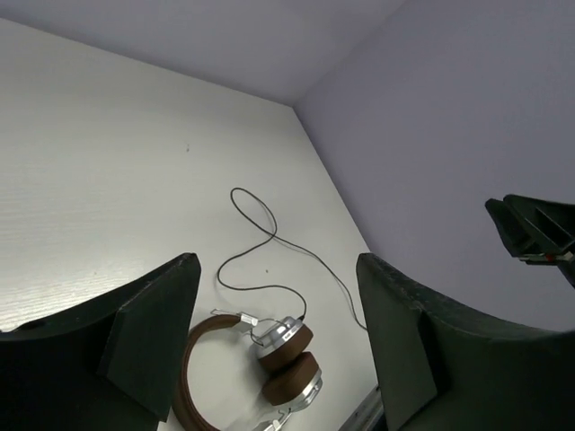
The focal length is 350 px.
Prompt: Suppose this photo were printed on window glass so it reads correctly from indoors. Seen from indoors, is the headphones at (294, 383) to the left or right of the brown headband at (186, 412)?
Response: Right.

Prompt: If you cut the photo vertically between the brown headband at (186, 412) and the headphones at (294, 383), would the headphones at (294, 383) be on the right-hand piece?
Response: Yes.

